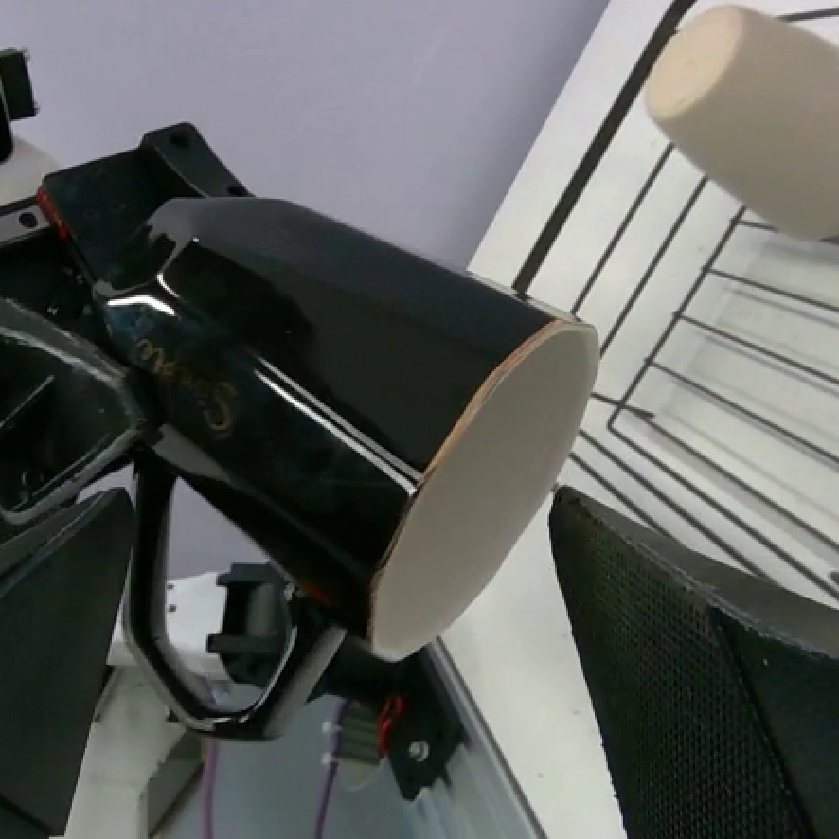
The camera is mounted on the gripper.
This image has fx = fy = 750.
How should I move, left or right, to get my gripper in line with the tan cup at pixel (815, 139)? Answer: right
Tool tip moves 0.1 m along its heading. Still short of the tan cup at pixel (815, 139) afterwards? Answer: yes
